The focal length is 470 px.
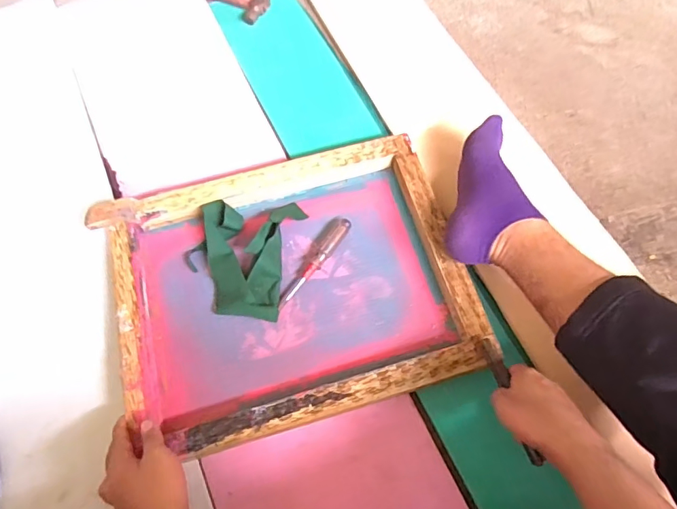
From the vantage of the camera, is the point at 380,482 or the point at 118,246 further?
the point at 118,246

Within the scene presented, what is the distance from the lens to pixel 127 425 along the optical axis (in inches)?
22.00

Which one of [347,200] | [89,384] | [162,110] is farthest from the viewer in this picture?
[162,110]

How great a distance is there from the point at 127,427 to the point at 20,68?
66.2 cm

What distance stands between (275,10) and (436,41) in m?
0.304

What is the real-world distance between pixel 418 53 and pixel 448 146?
227 mm

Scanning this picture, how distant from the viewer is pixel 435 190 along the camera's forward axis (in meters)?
0.723

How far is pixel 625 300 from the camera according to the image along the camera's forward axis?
487mm

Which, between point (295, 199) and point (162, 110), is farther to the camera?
point (162, 110)

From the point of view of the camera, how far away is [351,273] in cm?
67.8

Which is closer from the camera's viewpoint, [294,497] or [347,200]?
[294,497]

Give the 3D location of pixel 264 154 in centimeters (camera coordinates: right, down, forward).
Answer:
(-12.3, -16.4, 77.8)

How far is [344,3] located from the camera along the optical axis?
35.90 inches

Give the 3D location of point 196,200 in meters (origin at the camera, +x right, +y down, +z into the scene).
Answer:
(-0.209, -0.079, 0.693)

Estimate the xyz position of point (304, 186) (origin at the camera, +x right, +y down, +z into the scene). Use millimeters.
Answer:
(-52, -104, 722)

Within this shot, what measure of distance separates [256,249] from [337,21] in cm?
49.8

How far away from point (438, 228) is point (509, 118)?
242 mm

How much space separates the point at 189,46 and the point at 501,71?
56.0cm

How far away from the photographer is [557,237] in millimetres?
585

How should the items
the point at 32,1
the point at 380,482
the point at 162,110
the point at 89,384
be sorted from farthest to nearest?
the point at 32,1
the point at 162,110
the point at 89,384
the point at 380,482

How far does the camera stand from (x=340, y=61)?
0.835 metres

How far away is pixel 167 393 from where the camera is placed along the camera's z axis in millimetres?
613

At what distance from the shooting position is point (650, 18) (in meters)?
0.871
